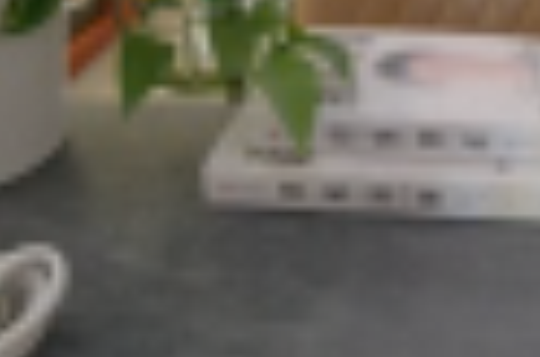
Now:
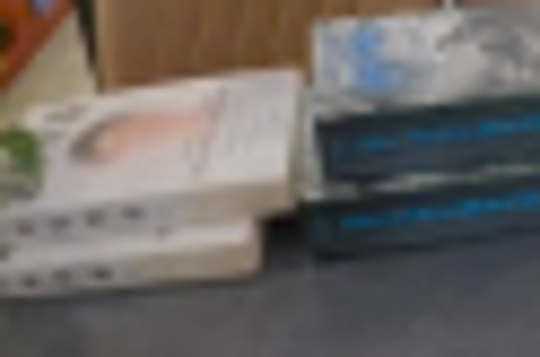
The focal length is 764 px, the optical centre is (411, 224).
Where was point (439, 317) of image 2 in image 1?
out of view
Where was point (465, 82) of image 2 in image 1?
out of view
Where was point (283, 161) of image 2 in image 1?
out of view
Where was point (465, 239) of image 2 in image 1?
out of view
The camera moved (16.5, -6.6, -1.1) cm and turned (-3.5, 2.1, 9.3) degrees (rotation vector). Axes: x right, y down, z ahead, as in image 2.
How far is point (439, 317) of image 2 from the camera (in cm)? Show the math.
In image 1: out of view, so can't triangulate
Depth ~ 37.5 cm
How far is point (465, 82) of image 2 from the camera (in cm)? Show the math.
In image 1: out of view, so can't triangulate
Depth ~ 39.4 cm
